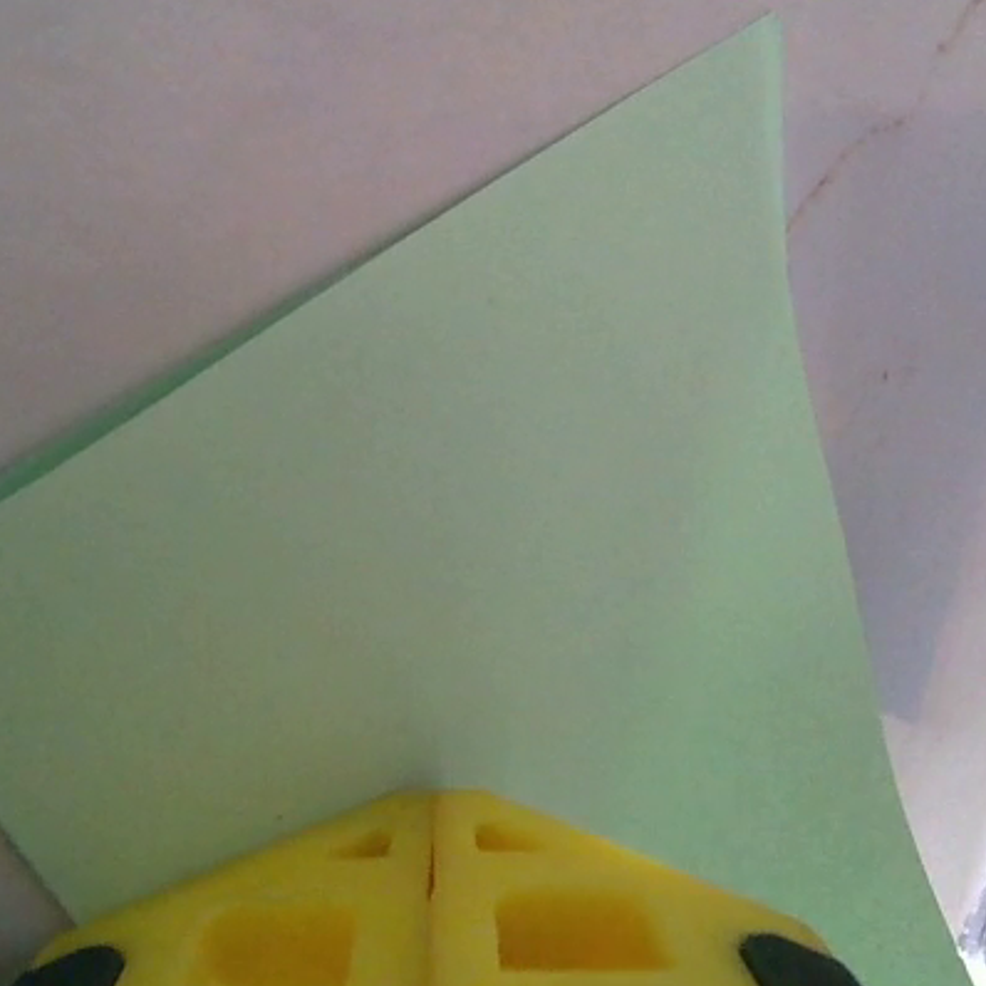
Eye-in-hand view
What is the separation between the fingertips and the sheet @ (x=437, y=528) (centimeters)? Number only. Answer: 3.3
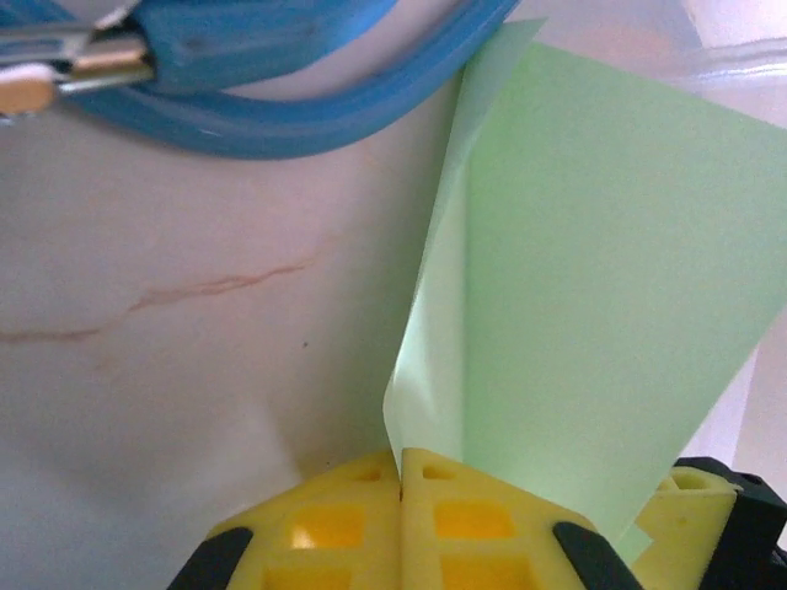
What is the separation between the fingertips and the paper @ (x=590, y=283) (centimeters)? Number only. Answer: 5.7
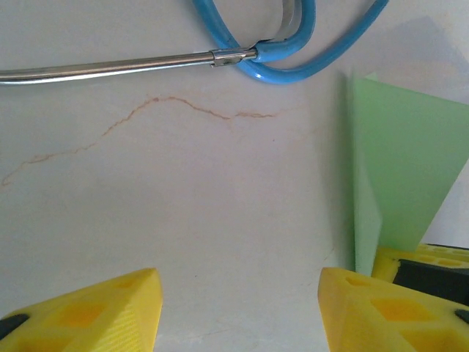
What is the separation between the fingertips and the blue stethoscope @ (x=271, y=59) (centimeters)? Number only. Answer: 10.6
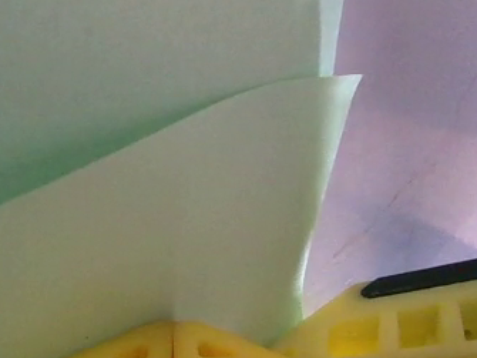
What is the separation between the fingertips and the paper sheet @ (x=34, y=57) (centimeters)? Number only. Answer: 5.6
